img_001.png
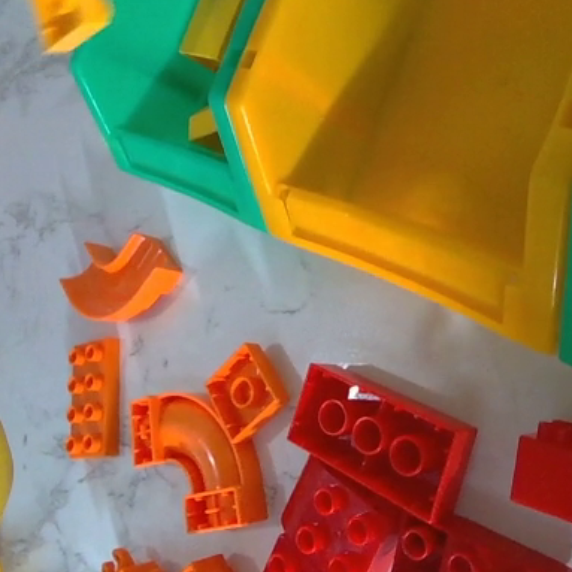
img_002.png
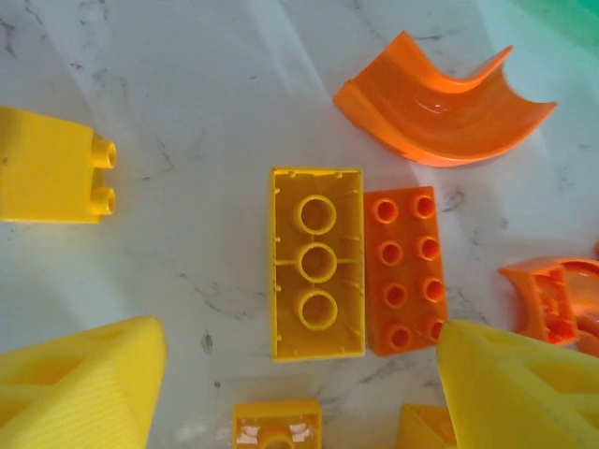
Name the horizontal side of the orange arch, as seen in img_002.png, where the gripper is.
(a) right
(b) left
b
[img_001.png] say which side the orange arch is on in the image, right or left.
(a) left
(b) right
a
